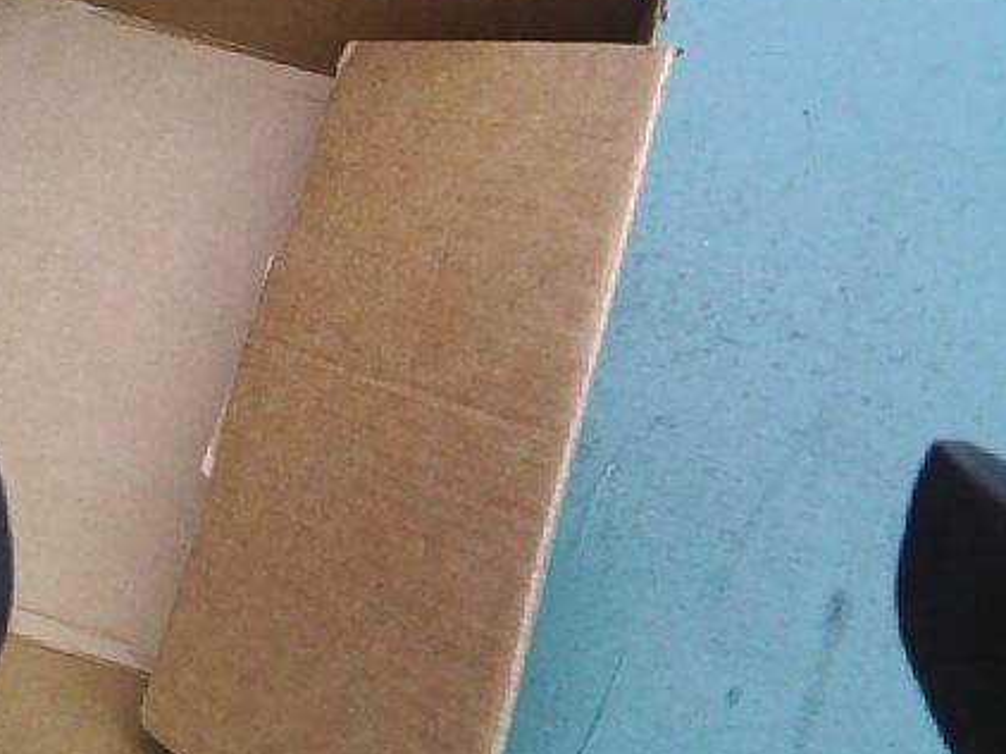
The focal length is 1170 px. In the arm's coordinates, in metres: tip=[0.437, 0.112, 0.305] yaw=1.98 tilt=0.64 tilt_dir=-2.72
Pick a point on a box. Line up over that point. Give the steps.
Box: at (220, 199)
Where the gripper would land: (441, 538)
Error right in the picture ≈ -0.070 m
Error up in the picture ≈ 0.098 m
Picture right, in the arm's axes = (cos(yaw), sin(yaw)) = (cos(1.98), sin(1.98)) = (-0.398, 0.917)
Picture up, in the arm's axes = (-sin(yaw), cos(yaw)) = (-0.917, -0.398)
Move = error right * picture right + error up * picture up = -0.070 * (-0.398, 0.917) + 0.098 * (-0.917, -0.398) = (-0.062, -0.103) m
Goal = tip + move = (0.437, 0.112) + (-0.062, -0.103) = (0.375, 0.009) m
Length of the move = sqrt((-0.062)^2 + (-0.103)^2) = 0.120 m
Already lined up (within 0.02 m)? 0.120 >= 0.02, so no
